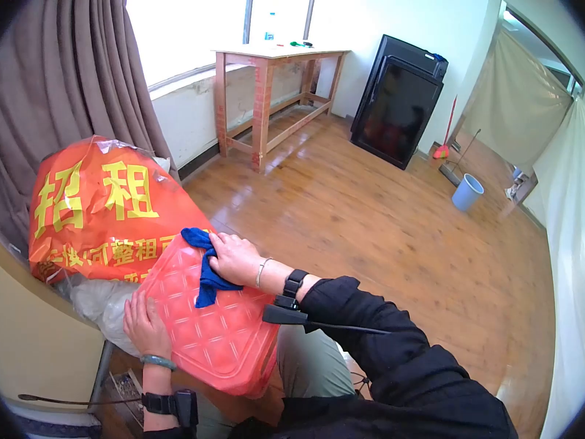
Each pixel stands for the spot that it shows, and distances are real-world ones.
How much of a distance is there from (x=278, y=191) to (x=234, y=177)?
274 mm

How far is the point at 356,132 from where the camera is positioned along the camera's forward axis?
5.499 feet

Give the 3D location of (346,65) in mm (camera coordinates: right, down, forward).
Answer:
(449, -1274, 1508)

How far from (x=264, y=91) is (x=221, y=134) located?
0.405 meters

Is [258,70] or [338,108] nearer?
[258,70]

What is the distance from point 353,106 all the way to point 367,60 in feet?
1.498

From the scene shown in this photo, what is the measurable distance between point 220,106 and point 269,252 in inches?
32.13

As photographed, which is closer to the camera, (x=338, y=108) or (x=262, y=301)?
(x=262, y=301)

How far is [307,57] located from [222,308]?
134.4 cm

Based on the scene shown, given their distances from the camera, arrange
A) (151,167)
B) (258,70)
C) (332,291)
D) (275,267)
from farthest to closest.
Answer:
(258,70)
(151,167)
(275,267)
(332,291)

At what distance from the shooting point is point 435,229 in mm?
1247

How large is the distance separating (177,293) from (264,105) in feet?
2.980

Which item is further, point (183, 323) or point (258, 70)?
point (258, 70)

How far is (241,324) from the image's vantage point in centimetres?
37.0

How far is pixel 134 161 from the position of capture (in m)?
0.518

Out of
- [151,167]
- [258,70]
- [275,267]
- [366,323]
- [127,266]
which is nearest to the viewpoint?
[366,323]

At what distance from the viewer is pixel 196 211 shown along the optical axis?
2.492ft

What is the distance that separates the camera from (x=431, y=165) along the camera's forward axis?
5.523ft

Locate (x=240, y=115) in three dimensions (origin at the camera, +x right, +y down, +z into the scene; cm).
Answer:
(-33.2, -66.9, 131.3)

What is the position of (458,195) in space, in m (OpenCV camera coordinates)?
(1.208, -0.170, 1.303)

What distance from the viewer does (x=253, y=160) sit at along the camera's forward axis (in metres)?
1.239

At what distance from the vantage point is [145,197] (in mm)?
538

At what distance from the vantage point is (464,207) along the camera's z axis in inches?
52.86
